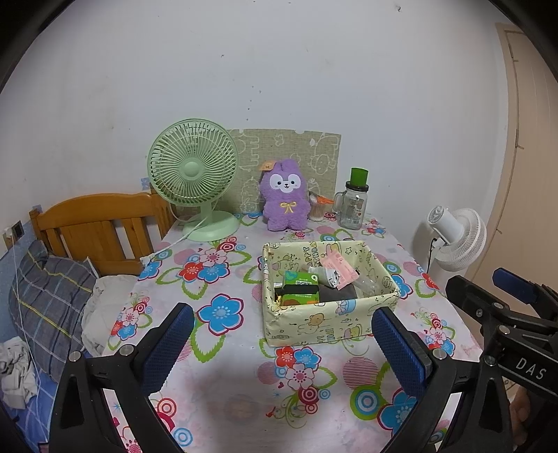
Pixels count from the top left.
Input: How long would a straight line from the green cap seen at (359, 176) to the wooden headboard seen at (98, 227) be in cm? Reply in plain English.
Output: The green cap seen at (359, 176) and the wooden headboard seen at (98, 227) are 98.9 centimeters apart.
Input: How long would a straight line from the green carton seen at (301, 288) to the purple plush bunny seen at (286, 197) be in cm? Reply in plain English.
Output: The green carton seen at (301, 288) and the purple plush bunny seen at (286, 197) are 35.0 centimeters apart.
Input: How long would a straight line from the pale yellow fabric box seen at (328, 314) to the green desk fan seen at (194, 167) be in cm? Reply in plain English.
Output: The pale yellow fabric box seen at (328, 314) and the green desk fan seen at (194, 167) are 38.9 centimeters apart.
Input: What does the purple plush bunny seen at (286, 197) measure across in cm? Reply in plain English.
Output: The span of the purple plush bunny seen at (286, 197) from edge to edge is 13.4 centimeters.
